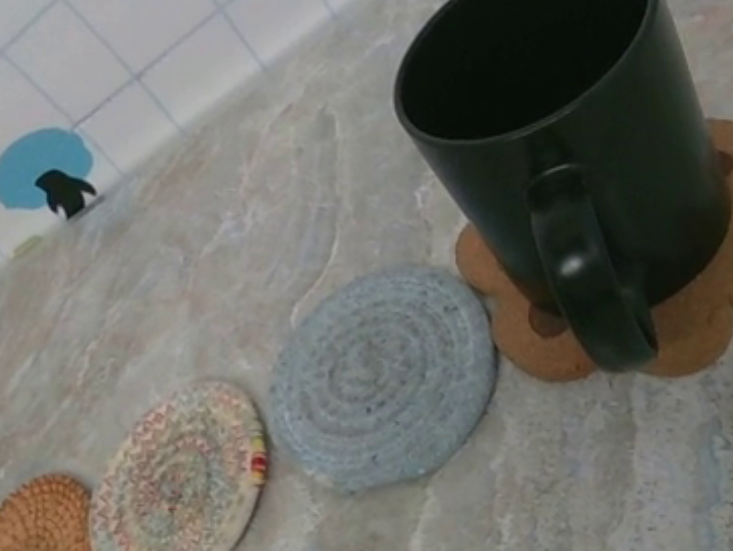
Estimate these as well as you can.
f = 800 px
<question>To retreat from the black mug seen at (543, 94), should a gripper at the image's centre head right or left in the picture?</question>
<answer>Left</answer>
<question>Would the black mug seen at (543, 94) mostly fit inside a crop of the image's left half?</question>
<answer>No</answer>
